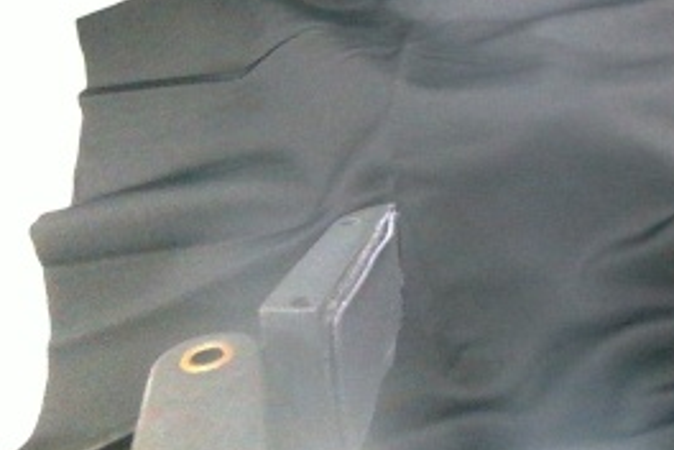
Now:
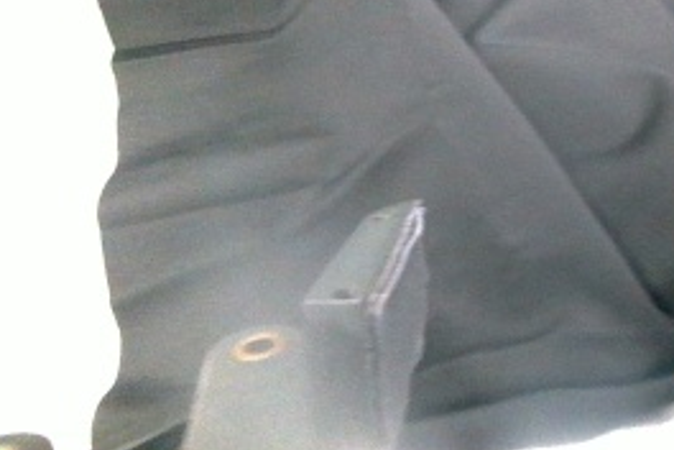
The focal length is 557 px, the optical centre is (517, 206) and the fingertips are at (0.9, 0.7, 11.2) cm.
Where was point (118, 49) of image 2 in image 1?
[90, 87]
